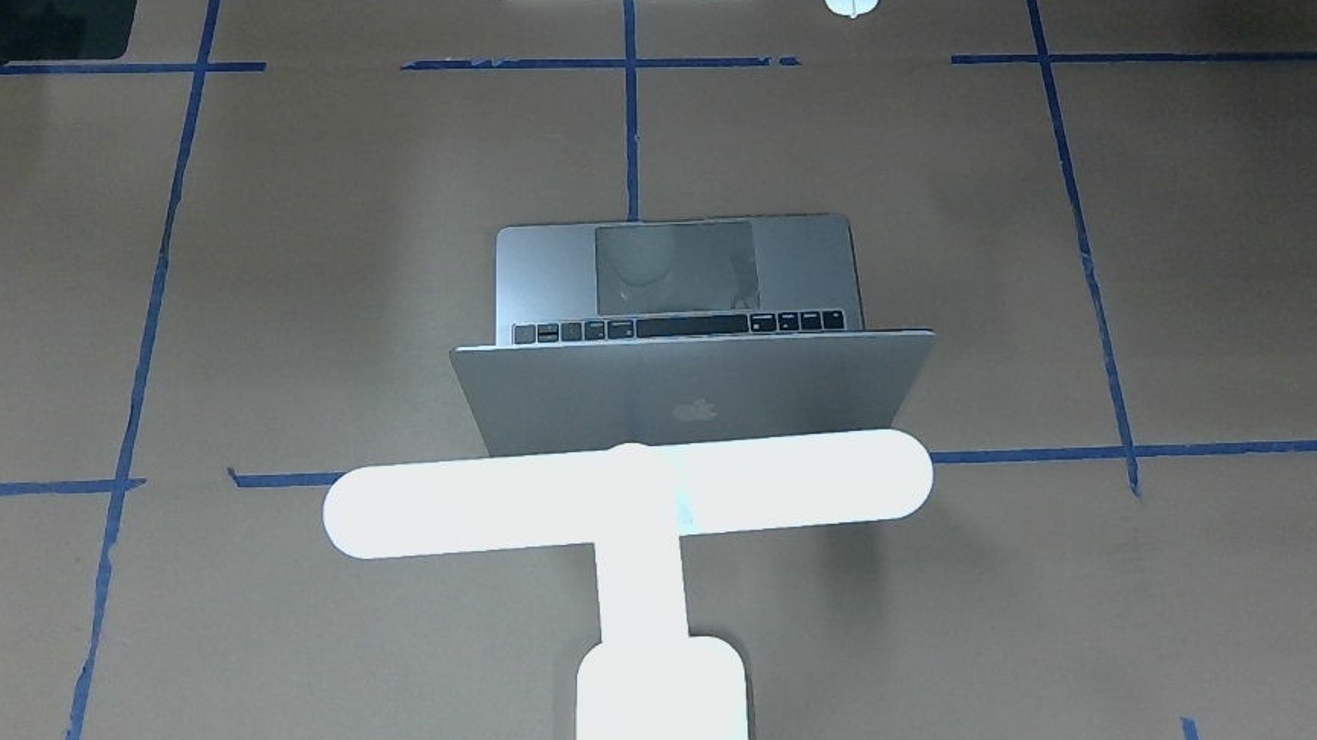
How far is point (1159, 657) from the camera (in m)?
0.791
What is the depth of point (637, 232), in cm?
91.4
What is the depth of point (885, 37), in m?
1.025
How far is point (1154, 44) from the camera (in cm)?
103.2
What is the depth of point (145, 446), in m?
0.827
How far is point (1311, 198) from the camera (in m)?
0.970
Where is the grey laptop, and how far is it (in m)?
(629, 329), 0.873 m
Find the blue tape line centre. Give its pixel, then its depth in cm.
(632, 128), 96.5 cm
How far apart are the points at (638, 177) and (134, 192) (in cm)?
44.1
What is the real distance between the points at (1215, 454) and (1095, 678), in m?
0.217
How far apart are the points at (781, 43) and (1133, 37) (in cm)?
34.9
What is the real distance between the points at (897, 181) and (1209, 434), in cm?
34.1
